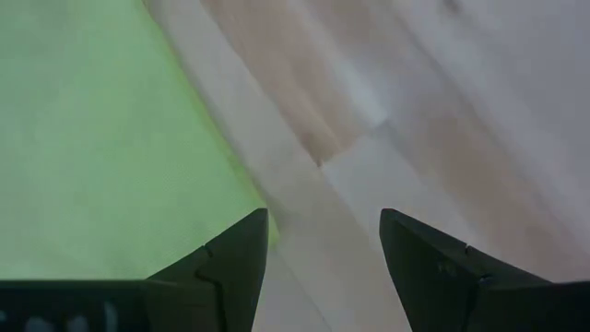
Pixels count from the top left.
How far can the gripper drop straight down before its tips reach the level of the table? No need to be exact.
The tips are 46 millimeters up.
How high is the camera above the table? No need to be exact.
The camera is at 156 millimeters.
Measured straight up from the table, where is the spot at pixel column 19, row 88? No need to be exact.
It's 0 millimeters up.
